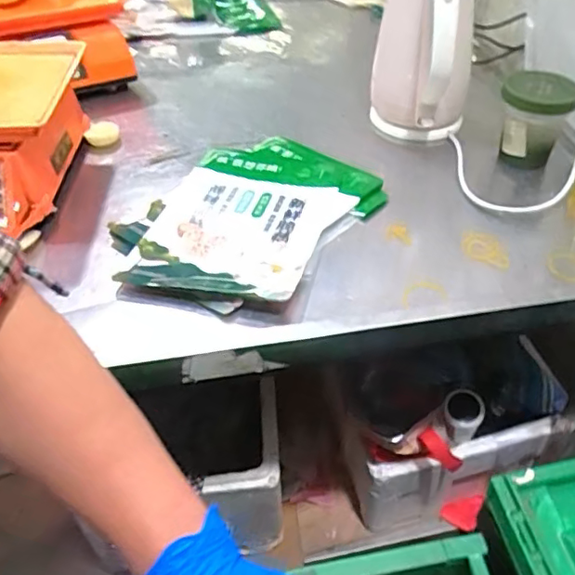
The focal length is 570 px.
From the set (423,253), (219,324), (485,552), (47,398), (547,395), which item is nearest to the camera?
(47,398)

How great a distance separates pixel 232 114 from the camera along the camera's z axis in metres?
0.92

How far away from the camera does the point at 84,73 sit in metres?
0.91

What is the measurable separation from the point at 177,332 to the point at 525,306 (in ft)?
1.20

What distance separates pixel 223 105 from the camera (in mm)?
943

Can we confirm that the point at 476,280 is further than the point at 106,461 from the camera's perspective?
Yes

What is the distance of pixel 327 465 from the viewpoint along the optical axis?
1019 millimetres

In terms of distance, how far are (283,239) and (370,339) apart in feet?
0.58

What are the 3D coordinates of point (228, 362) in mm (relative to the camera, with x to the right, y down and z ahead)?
(-53, 73, 549)

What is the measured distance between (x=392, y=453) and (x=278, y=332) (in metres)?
0.36

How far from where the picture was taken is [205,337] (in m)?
0.61

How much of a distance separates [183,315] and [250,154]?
0.981 ft

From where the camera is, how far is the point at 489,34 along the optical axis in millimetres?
1030

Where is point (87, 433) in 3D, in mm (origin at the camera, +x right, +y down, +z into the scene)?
(-110, 83, 332)

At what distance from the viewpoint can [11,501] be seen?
1.05m

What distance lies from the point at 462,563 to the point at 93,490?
27.3 cm

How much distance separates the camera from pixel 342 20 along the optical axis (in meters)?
1.19

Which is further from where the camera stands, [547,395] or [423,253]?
[547,395]

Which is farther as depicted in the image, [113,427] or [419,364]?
[419,364]

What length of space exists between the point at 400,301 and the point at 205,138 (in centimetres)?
41.7

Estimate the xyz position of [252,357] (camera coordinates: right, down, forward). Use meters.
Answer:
(-0.031, 0.068, 0.551)

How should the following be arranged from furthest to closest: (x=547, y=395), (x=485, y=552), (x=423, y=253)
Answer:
(x=547, y=395)
(x=423, y=253)
(x=485, y=552)

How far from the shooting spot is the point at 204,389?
3.542 feet
